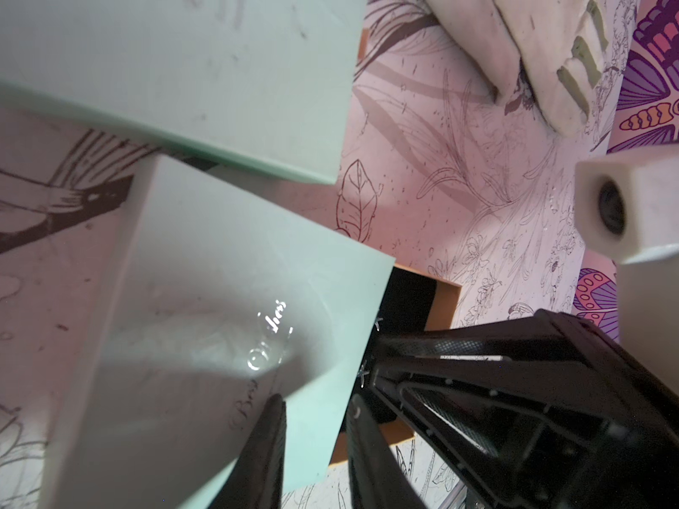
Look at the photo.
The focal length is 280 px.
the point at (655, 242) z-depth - 0.096 m
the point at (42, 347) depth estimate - 0.077 m
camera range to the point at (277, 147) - 0.076 m
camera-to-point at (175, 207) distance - 0.062 m
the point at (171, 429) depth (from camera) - 0.072 m
